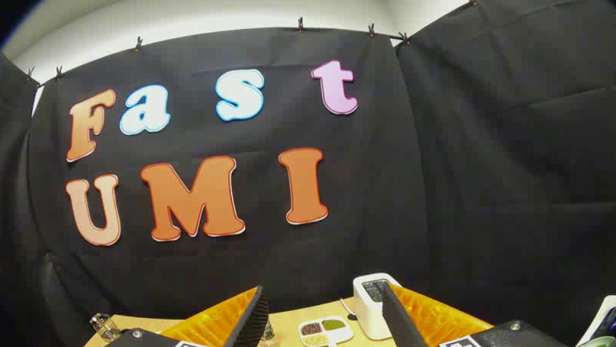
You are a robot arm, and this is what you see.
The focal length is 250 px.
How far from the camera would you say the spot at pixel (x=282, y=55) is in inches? About 36.5 in
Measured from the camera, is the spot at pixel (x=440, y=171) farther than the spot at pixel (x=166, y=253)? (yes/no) Yes
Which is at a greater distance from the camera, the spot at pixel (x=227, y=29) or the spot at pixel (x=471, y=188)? The spot at pixel (x=227, y=29)
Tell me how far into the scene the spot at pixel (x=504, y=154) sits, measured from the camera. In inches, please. About 24.4 in
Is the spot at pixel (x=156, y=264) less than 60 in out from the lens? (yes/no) Yes
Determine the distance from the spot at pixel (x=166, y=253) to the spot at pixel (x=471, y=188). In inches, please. About 46.0 in
